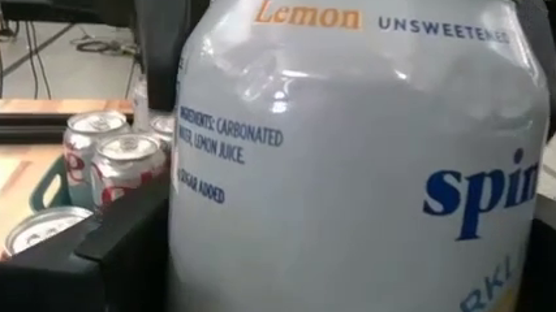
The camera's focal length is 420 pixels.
Input: To slide the white can at 362,112 away from the centre of the photo, which side of it should you push on, right or left?
A: right
B: left
Output: B: left
Input: Tapping the white can at 362,112 on its left edge sends it which way, toward the centre or away from the centre of the image?
A: toward the centre
B: away from the centre
Output: B: away from the centre
Input: If the two objects were actually the same size, which would look smaller in the image, the white can at 362,112 or the silver can at 93,125?
A: the white can
B: the silver can
Output: B: the silver can
Input: If a grayscale depth render shows close things white and distant things black, which would be whiter, the silver can at 93,125 or the white can at 362,112?
A: the white can
B: the silver can
Output: A: the white can
